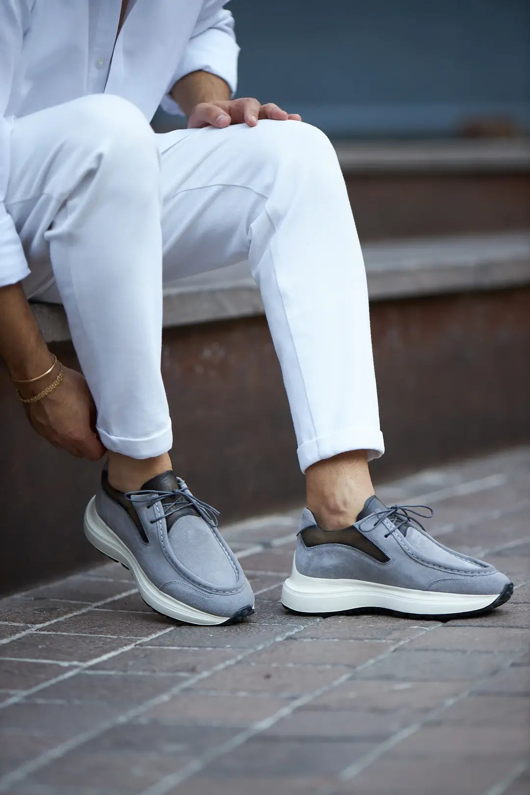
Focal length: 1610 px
how far away is the white pants located at x=181, y=228 from the shirt cuff located at x=206, y=60
Answer:
0.38 metres
Depth check: is the gray suede shoe located at x=387, y=569 in front of the shirt cuff located at x=206, y=60 from the camera's point of view? (yes/no)
Answer:
yes
Need depth of the pant leg located at x=97, y=253 from the camera.
Answer:
2.02 metres
need distance the rolled pant cuff located at x=341, y=445 to the pant leg located at x=97, y=253
Answer:
0.40 metres
Let me know the depth of the rolled pant cuff located at x=341, y=445.
Answer:
2.07 metres
